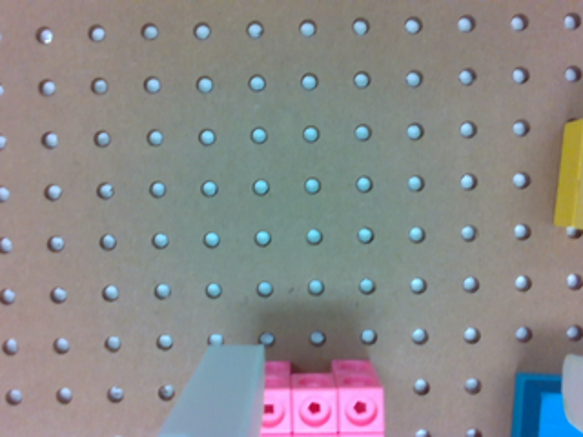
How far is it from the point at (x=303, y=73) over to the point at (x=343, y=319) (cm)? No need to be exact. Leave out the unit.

12

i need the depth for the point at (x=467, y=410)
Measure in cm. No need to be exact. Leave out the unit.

28

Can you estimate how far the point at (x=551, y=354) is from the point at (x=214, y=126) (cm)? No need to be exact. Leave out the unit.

20

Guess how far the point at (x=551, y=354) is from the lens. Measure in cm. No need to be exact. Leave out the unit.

28

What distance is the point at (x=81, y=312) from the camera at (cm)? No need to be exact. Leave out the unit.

28

